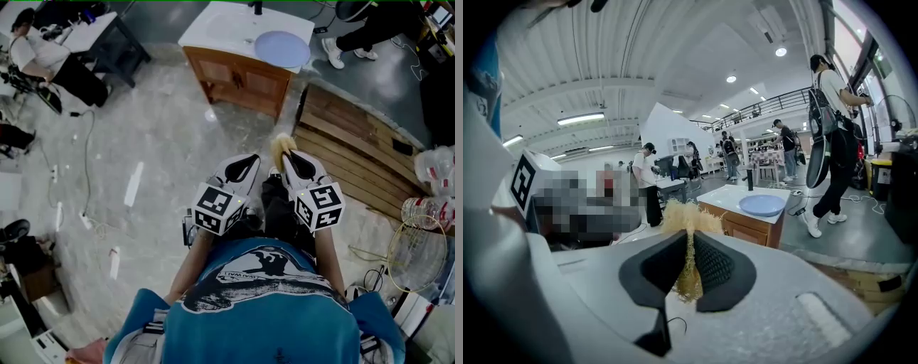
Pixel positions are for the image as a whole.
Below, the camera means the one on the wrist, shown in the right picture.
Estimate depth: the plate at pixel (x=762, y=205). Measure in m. 0.51
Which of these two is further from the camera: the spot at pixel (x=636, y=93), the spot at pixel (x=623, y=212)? spot at pixel (x=636, y=93)
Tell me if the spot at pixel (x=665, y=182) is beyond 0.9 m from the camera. yes
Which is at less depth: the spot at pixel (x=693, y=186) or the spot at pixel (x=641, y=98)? spot at pixel (x=641, y=98)
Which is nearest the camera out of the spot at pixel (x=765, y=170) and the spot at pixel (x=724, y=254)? spot at pixel (x=724, y=254)
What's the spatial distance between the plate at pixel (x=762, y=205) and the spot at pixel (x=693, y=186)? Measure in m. 2.85
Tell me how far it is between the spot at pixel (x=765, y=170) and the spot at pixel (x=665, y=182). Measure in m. 2.77
